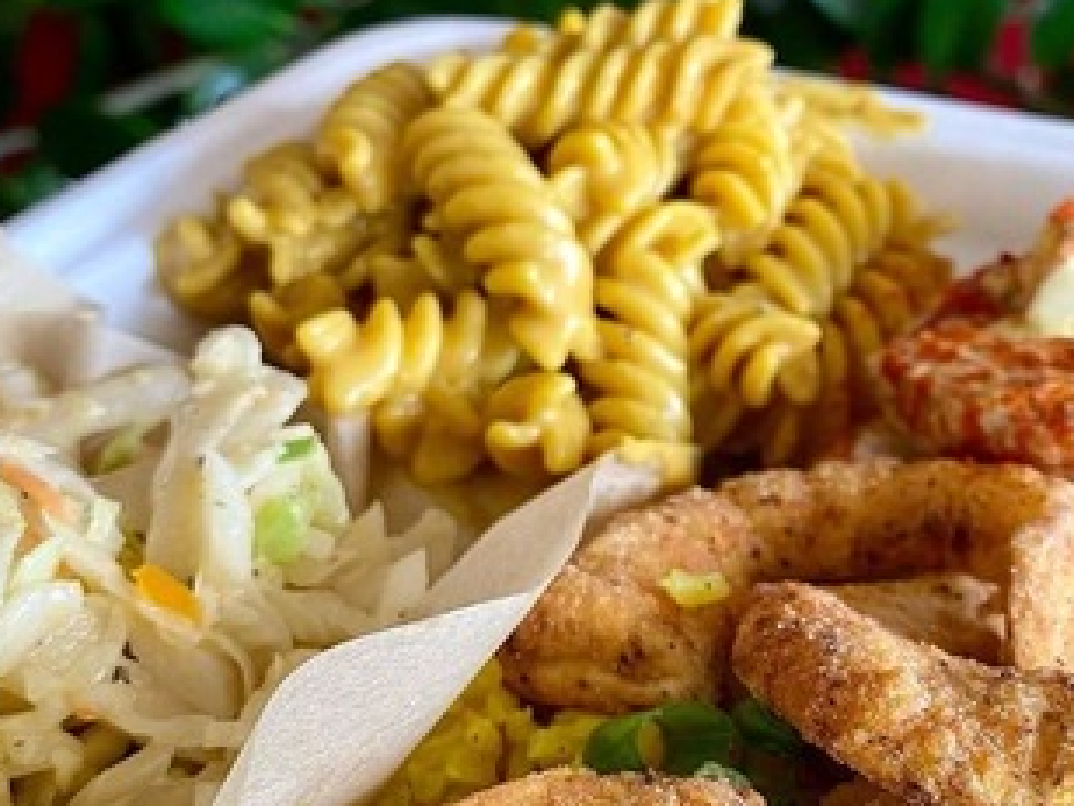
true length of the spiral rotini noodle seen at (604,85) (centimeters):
4
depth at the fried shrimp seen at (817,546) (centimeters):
38
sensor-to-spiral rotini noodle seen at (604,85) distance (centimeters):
44
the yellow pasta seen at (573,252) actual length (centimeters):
9
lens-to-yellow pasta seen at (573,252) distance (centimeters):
41
